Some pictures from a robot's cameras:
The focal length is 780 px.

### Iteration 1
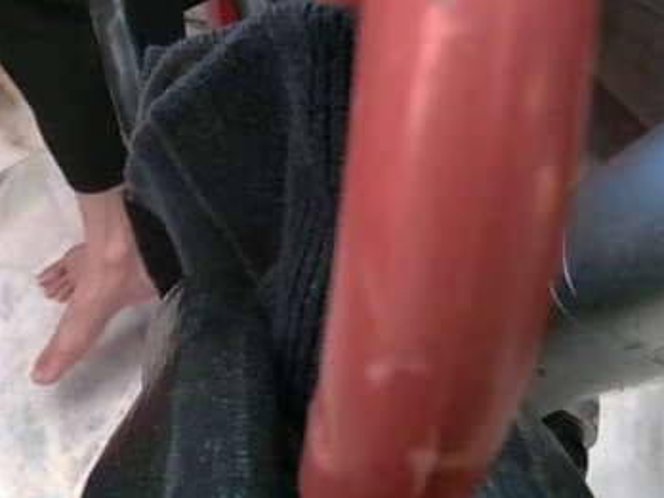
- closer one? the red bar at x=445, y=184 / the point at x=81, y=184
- Closer: the red bar at x=445, y=184
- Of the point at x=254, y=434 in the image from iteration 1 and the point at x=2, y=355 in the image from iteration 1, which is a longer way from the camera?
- I think the point at x=2, y=355 in the image from iteration 1.

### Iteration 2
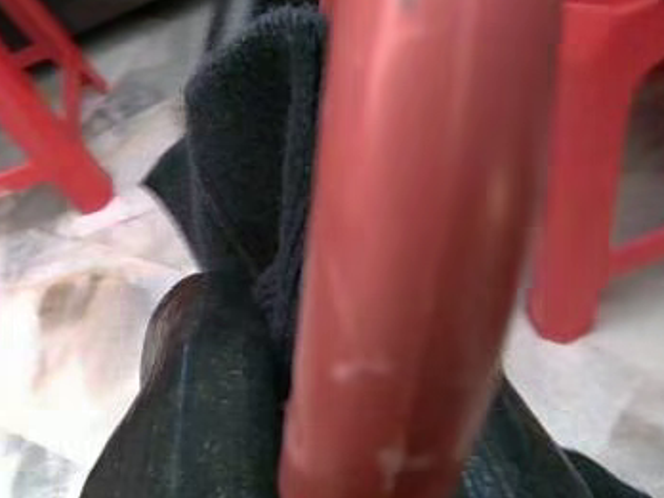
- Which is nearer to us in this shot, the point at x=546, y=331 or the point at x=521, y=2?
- Looks like the point at x=521, y=2.
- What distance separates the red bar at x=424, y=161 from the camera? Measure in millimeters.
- I'd estimate 54 mm.
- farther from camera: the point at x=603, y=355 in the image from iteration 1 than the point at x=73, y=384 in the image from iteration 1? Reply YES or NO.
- NO.
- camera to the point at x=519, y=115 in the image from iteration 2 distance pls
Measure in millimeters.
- It's 55 mm away.

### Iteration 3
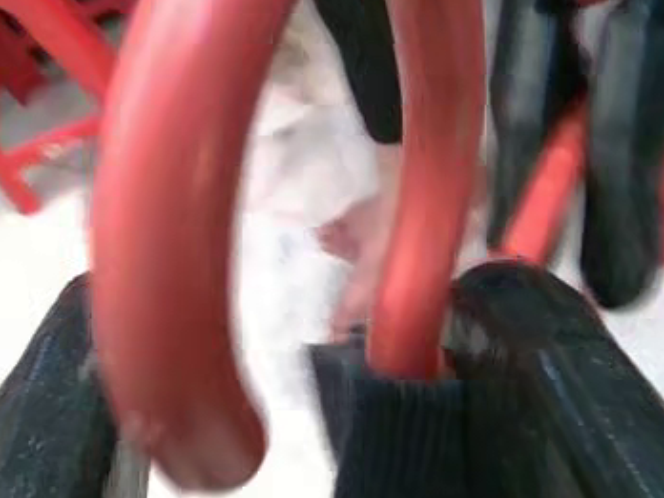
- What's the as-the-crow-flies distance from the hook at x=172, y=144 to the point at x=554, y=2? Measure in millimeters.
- Roughly 146 mm in a straight line.
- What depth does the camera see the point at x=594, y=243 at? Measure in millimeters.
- 164 mm, roughly.
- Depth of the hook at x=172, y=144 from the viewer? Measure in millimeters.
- The depth is 56 mm.

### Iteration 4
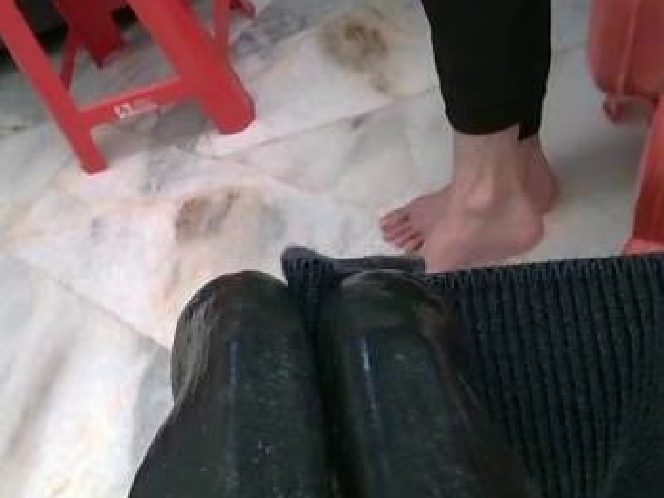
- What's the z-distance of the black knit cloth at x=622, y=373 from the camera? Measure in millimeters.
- Depth: 110 mm.
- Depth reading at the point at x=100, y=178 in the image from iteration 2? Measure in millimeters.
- Its depth is about 1202 mm.
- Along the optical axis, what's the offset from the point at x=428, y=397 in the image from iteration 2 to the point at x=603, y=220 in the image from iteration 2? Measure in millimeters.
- 723 mm.
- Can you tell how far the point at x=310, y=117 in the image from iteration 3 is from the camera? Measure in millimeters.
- The camera is 1190 mm from the point at x=310, y=117 in the image from iteration 3.
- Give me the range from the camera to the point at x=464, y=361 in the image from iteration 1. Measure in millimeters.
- That's 59 mm.
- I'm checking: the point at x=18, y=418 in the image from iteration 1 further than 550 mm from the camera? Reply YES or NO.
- YES.
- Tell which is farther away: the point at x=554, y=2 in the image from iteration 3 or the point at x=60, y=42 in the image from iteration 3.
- The point at x=60, y=42 in the image from iteration 3, I'd say.
